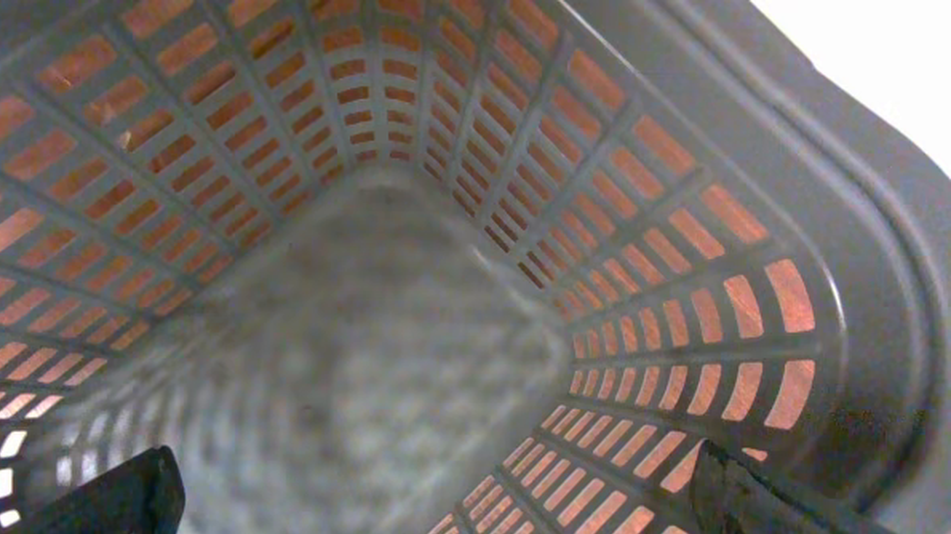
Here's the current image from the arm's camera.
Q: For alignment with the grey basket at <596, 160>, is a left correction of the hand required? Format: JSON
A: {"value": false}
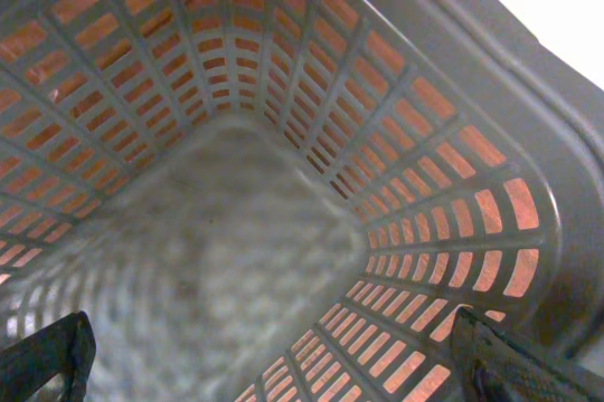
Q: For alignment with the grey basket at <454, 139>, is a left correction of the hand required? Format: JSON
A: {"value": false}
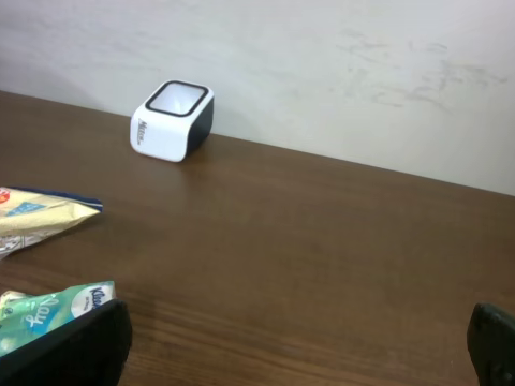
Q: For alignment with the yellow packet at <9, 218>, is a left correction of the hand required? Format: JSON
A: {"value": true}
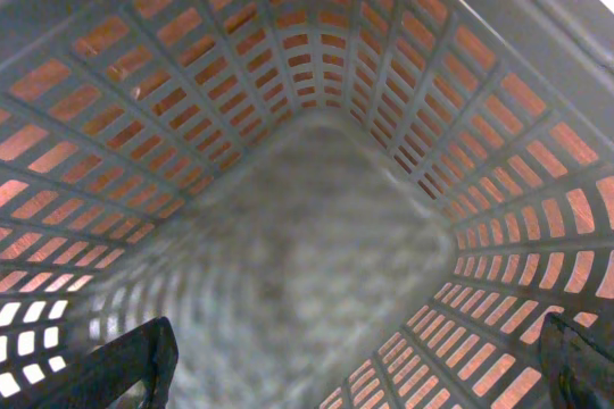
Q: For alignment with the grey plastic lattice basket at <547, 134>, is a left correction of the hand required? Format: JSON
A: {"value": false}
